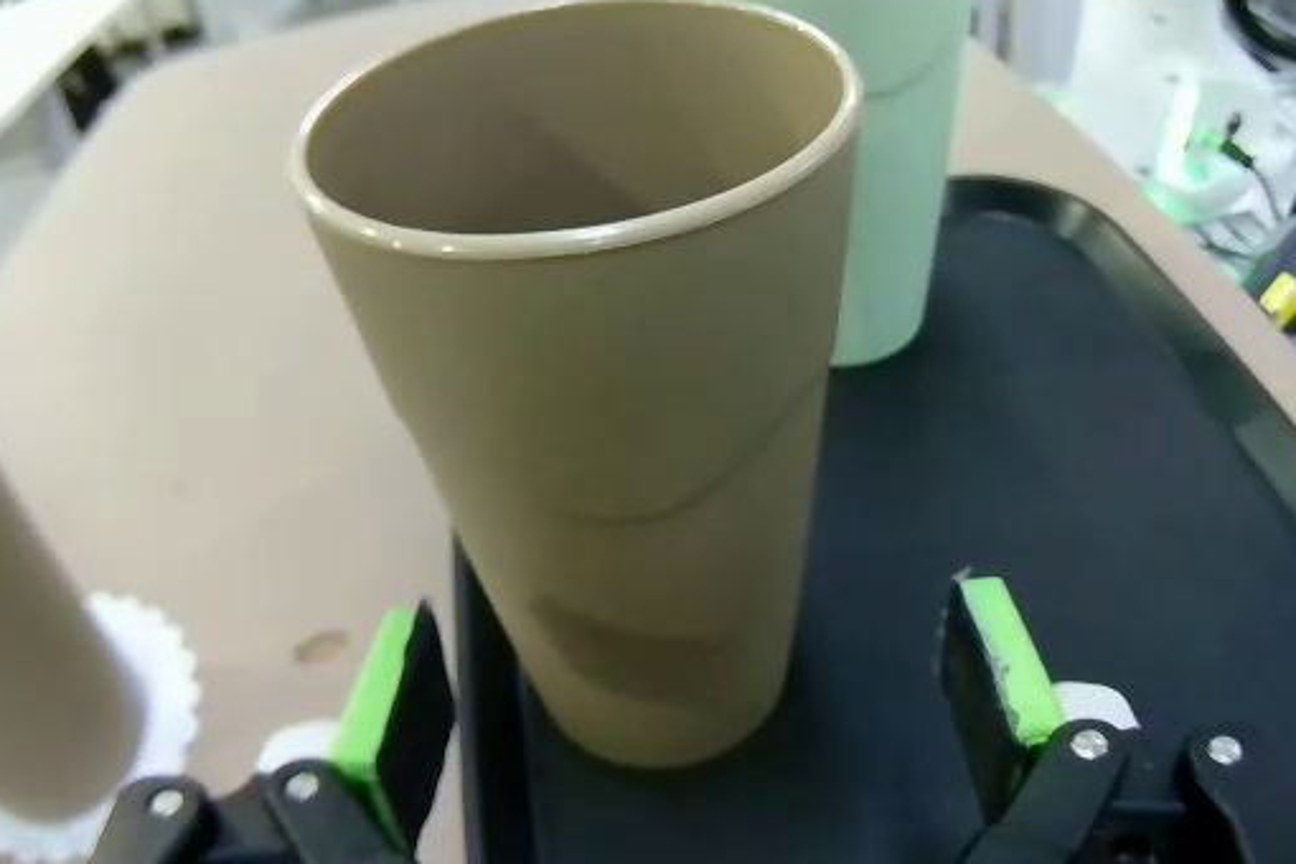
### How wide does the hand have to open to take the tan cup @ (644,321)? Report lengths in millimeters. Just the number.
68

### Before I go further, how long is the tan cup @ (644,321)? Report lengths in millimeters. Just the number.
130

